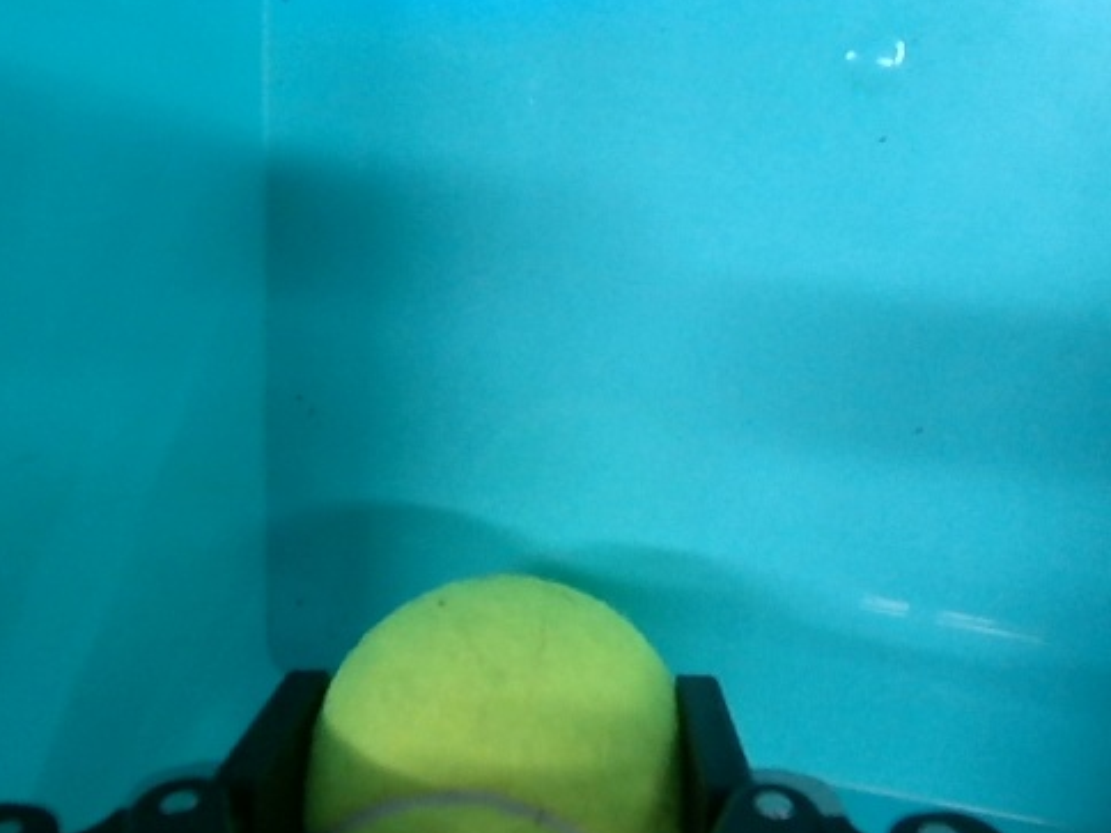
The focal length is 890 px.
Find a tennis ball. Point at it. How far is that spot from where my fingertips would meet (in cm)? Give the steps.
Where the fingertips would meet: at (507, 717), depth: about 16.4 cm
Tennis ball: at (496, 767), depth: about 12.1 cm
Forward = object depth - fingertip depth = 12.1 - 16.4 = -4.3 cm
Right of the fingertips: about 0.1 cm
Down from the fingertips: about -0.9 cm
Distance = sqrt(forward^2 + right^2 + down^2) = sqrt((-4.3)^2 + 0.1^2 + (-0.9)^2) = 4.4 cm
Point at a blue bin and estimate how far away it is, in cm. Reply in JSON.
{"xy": [760, 242], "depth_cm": 16.4}
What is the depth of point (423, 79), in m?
0.163
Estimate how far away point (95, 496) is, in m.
0.145
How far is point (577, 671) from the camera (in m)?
0.132
